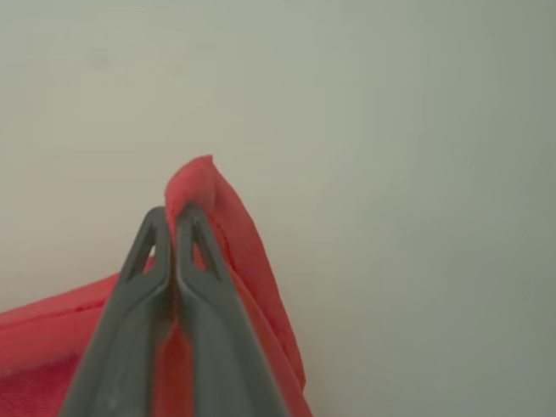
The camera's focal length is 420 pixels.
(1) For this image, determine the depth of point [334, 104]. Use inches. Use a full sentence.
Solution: Point [334, 104] appears at a camera distance of 8.6 in.
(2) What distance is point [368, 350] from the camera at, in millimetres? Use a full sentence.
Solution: Along the camera's viewing axis, point [368, 350] is 265 mm out.
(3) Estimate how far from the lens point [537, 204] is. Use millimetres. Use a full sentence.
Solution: The range from the camera to point [537, 204] is 240 mm.
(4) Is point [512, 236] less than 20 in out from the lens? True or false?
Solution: True.
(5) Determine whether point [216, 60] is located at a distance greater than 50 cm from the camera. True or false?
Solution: False.
